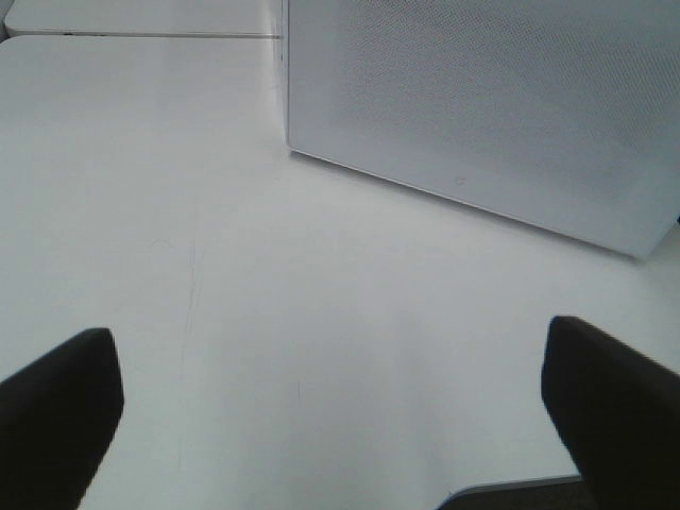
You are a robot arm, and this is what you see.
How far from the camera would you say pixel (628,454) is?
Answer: approx. 9 centimetres
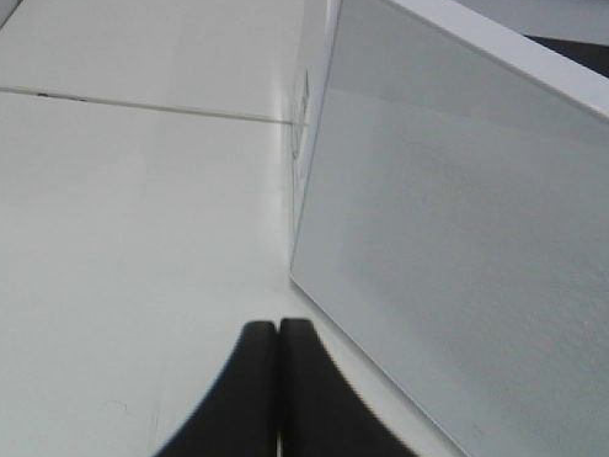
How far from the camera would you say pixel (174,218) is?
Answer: approx. 54 centimetres
